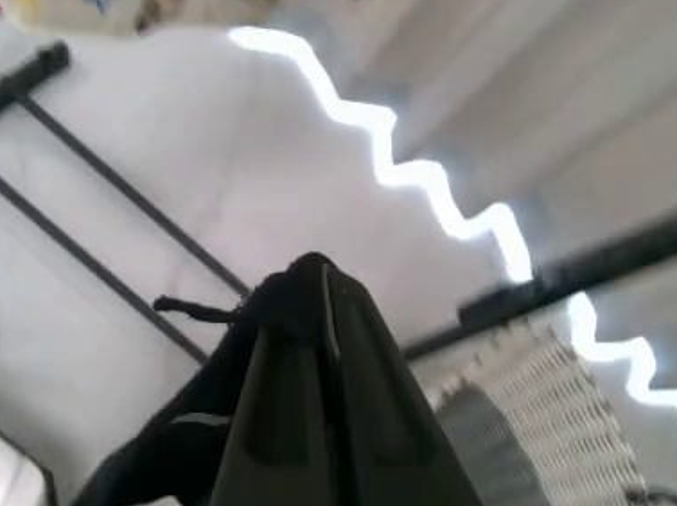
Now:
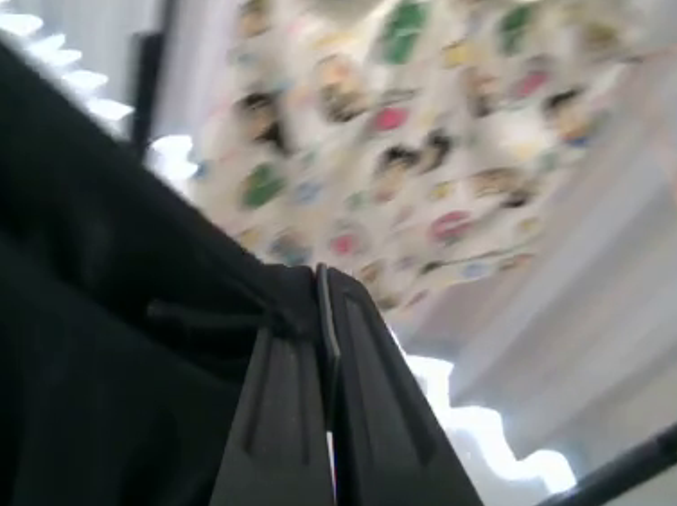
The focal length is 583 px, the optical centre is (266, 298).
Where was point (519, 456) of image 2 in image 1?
[468, 214]
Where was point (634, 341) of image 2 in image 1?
[634, 76]
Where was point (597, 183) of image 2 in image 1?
out of view
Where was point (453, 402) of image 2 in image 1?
[397, 159]
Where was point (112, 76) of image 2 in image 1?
out of view
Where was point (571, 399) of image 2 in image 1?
[541, 149]
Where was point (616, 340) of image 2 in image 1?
[613, 74]
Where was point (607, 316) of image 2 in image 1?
[610, 43]
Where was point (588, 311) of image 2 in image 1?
[587, 36]
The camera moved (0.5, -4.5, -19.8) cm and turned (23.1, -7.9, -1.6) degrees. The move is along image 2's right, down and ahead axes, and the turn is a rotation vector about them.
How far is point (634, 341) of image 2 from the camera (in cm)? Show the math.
Same point in image 1: (634, 76)
Lens distortion: small
Corrected for the turn = (634, 76) rotated by (-23.1, 7.9, 1.6) degrees = (731, 324)
Disparity in x = 731 - 634 = 97 px
Pixels from centre = 731 - 266 = 465 px
Depth = (focal length × move right - pixels from centre × move ahead) / disparity = (583 × 0.5 - 465 × (-19.8)) / 97 = (291.5 - (-9207)) / 97 = 9498.5 / 97 = 97.9 cm
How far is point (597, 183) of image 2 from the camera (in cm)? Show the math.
Same point in image 1: out of view, so can't triangulate
Depth ≈ 91.7 cm
